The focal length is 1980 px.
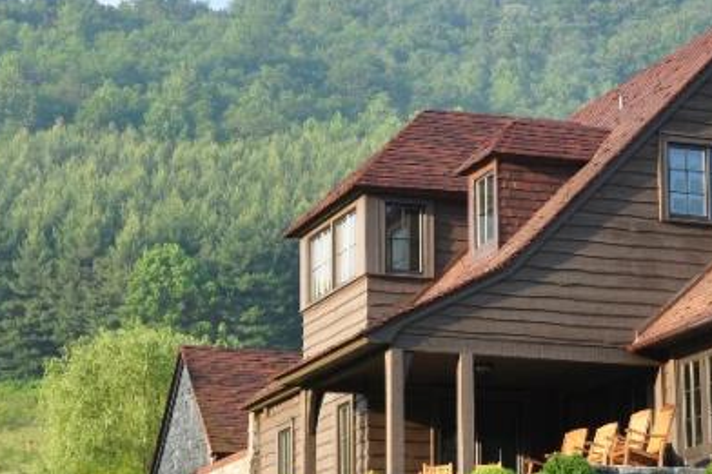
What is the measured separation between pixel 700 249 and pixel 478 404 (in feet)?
15.8

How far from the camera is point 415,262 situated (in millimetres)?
32957

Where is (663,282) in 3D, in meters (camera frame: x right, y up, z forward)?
(4.70, -0.69, 30.35)

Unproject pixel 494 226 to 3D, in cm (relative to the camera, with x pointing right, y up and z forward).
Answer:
(221, 17, 3150)

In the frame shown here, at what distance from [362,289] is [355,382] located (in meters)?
1.56

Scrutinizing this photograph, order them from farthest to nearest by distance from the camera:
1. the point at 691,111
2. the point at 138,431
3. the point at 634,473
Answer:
the point at 138,431
the point at 691,111
the point at 634,473

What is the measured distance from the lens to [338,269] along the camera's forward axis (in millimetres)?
34036

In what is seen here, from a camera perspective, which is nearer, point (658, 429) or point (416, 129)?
point (658, 429)

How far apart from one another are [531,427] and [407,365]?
158 inches

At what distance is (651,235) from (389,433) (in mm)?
5497

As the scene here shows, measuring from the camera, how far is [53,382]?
204ft

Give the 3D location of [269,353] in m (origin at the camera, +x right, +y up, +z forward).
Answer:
(-2.09, -2.81, 47.97)

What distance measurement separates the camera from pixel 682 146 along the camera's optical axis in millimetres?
30886

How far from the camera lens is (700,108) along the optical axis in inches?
1220

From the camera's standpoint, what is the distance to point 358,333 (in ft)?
99.9

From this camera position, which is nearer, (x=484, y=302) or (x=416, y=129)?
(x=484, y=302)

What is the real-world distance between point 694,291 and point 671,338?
1.43 m

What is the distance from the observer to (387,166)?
33.1m

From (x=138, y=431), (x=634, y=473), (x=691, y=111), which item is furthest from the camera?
(x=138, y=431)

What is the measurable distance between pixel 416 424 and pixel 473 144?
4980 mm

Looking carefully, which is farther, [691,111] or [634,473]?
[691,111]

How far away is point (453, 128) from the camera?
34.7 metres

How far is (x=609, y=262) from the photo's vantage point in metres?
30.1
